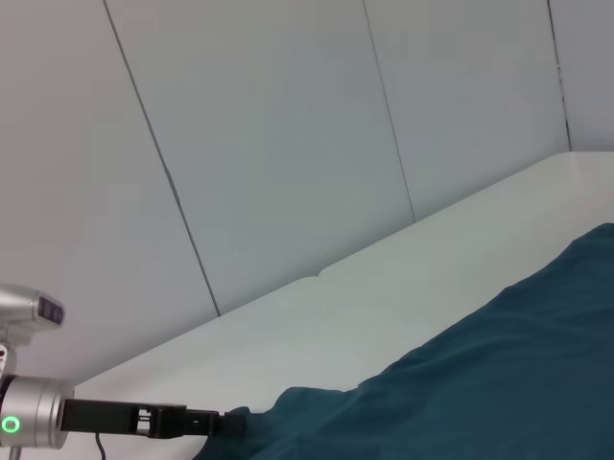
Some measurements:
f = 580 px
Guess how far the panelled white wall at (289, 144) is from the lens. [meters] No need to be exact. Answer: 0.91 meters
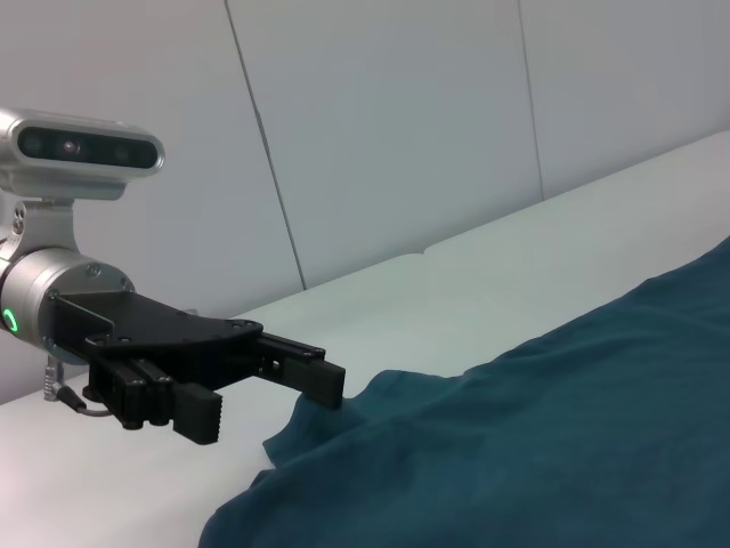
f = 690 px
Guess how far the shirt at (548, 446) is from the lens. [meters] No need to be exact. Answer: 0.48 meters
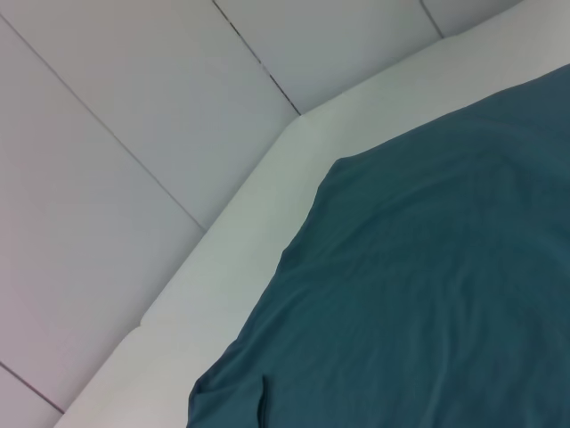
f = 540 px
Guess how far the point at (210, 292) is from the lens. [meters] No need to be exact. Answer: 0.77 meters
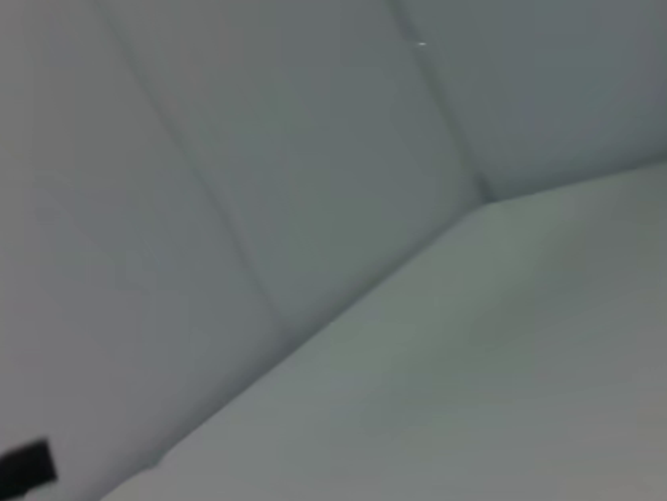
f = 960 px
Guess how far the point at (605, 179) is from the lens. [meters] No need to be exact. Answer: 1.13 meters
